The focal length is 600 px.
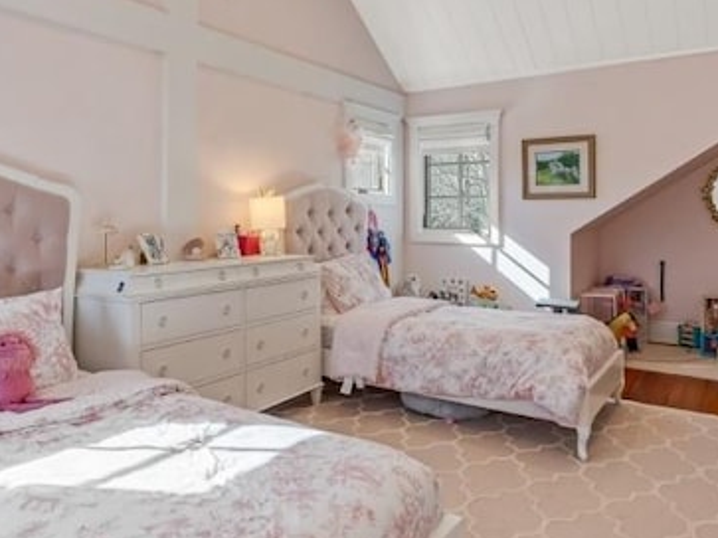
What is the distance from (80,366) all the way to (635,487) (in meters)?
2.74

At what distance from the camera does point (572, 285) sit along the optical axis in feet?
17.2

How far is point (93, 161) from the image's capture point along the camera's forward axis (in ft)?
10.1

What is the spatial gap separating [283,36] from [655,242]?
4.32 m

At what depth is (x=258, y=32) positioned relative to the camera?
403 centimetres

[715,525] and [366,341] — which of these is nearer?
[715,525]

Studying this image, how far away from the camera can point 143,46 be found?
10.6ft

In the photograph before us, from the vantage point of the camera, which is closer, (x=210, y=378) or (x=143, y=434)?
(x=143, y=434)

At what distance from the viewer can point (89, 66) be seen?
2995mm

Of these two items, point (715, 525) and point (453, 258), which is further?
point (453, 258)

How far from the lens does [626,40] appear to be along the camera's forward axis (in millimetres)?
4625

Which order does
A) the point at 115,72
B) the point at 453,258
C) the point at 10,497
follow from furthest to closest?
the point at 453,258 > the point at 115,72 > the point at 10,497

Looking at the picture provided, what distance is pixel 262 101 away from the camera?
414cm

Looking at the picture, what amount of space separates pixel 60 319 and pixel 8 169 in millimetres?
719

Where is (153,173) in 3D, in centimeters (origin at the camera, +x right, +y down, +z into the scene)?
(-121, -57, 342)

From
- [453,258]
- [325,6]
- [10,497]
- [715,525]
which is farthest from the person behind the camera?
[453,258]

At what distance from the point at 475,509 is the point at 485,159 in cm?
352

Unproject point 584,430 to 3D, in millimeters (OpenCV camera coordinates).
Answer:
(1172, 825, 3235)

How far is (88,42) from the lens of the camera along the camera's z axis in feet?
9.74

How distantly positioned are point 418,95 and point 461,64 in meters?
0.59

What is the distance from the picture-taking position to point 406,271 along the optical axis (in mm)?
5943

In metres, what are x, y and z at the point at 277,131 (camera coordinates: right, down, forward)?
(-0.60, -1.03, 4.32)

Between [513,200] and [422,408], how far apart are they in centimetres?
230
